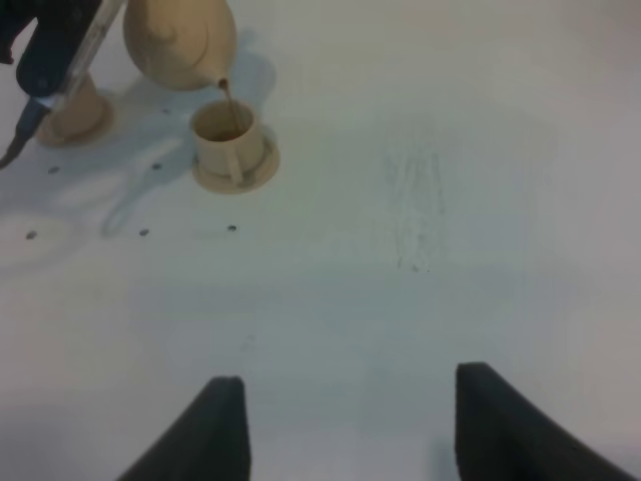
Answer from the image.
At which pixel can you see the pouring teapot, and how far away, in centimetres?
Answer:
x=181, y=41, 38cm
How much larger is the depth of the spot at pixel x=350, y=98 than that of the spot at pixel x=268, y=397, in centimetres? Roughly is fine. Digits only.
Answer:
16
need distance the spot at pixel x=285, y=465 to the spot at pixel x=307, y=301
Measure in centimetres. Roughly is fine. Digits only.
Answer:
10
